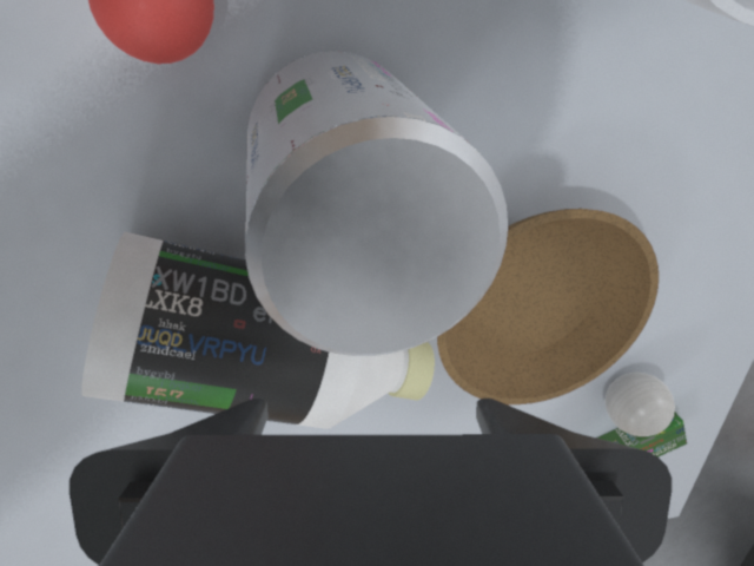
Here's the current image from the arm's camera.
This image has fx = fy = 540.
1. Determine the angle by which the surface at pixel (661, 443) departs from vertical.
90°
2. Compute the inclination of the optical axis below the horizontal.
57°
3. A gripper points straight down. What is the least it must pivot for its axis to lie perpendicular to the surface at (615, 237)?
59°
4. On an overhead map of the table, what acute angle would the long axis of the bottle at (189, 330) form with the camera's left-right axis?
22°
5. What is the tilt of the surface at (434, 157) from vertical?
90°
